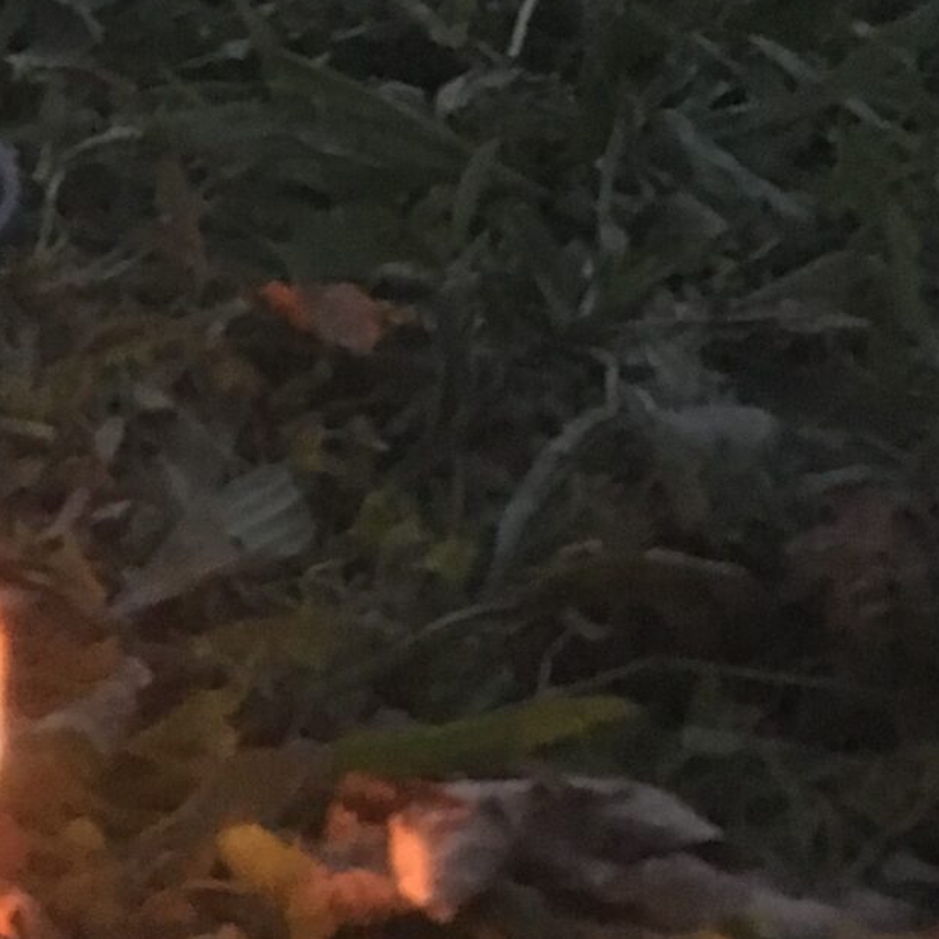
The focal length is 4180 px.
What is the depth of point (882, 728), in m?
0.73
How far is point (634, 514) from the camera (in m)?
0.77
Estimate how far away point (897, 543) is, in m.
0.74
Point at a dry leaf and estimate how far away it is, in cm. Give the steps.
Position in the image: (521, 847)
Edges: (221, 840), (898, 912)
Size in the image = √((898 − 221)² + (912 − 840)²) = 681 px
Actual size ≈ 10.6 cm
Depth = focal length × actual size / size in the image = 4180 × 10.6 / 681 = 65.1 cm
